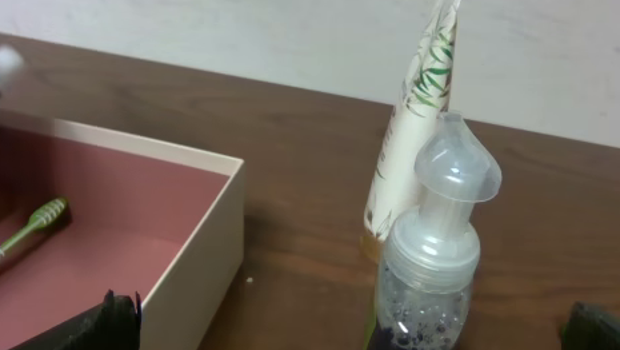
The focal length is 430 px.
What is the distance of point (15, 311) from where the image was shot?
0.927ft

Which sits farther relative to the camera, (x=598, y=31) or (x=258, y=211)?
(x=598, y=31)

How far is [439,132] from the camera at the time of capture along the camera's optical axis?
0.186 m

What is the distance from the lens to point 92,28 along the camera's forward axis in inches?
24.39

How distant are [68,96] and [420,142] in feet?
1.426

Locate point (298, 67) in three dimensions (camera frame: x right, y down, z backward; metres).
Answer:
(-0.014, -0.143, -0.583)

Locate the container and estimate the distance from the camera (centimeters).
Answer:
(200, 251), 23.4 centimeters

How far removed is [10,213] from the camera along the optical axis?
34.8 cm

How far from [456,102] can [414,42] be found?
9.9 cm

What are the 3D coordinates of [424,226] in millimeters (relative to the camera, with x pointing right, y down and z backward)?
(47, 21, -174)

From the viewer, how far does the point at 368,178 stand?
0.441m

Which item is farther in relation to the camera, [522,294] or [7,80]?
[522,294]

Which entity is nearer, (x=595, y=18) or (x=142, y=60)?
(x=595, y=18)

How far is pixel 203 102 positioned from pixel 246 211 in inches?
8.45

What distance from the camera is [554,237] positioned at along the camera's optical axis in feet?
1.273

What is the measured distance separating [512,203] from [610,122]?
228mm

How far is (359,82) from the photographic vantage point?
22.58 inches

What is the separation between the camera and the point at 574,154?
52.3 centimetres
